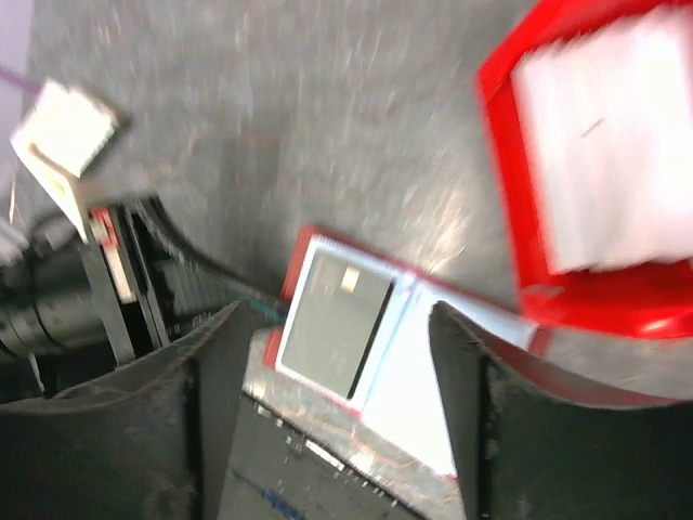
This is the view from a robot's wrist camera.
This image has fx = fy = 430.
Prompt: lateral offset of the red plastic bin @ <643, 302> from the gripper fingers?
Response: 9.9 centimetres to the right, more or less.

